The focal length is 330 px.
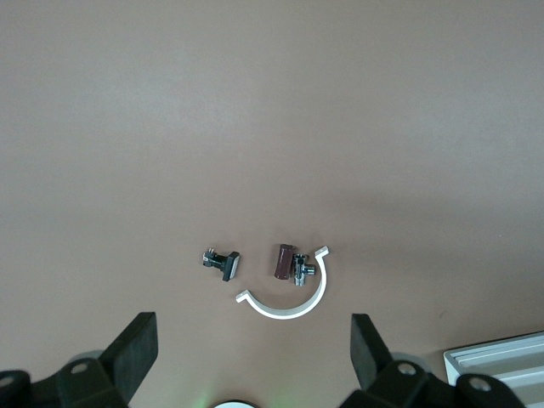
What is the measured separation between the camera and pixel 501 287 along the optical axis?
2.065 feet

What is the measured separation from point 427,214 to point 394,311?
0.20 metres

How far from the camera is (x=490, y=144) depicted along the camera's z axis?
22.88 inches

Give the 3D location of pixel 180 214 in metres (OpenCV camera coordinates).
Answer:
(-0.175, 0.013, 0.612)

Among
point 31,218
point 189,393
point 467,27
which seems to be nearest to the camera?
point 467,27

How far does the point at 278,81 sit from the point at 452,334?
0.59m

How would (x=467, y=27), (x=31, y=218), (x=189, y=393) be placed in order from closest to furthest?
(x=467, y=27) → (x=31, y=218) → (x=189, y=393)

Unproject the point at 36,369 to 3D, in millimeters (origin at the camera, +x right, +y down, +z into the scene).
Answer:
(-490, 333, 674)

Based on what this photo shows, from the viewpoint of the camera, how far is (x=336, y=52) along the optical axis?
557 mm

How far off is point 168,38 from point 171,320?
52.0 centimetres

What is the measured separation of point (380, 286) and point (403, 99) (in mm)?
345

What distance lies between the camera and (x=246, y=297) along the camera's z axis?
0.63 m

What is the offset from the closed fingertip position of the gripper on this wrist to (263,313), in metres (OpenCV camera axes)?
(-0.012, 0.142, 0.471)

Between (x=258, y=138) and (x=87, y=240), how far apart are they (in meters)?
0.38

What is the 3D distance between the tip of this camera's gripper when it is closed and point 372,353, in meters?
0.07

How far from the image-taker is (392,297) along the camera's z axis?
63.5 cm

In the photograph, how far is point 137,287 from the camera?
0.64 metres

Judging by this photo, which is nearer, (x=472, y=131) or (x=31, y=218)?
(x=472, y=131)

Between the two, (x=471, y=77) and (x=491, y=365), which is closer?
(x=471, y=77)

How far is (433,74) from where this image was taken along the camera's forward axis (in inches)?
22.08

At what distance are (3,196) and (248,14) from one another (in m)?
0.56

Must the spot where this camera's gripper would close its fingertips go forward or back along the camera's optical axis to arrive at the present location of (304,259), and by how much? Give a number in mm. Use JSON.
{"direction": "forward", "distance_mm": 445}

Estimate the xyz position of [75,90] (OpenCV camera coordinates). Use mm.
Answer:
(-351, -206, 575)

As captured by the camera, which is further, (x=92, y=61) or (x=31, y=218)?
(x=31, y=218)

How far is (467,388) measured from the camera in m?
0.10

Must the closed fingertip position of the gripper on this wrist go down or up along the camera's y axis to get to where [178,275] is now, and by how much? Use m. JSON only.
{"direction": "down", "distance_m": 0.069}

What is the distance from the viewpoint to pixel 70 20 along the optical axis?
1.820 feet
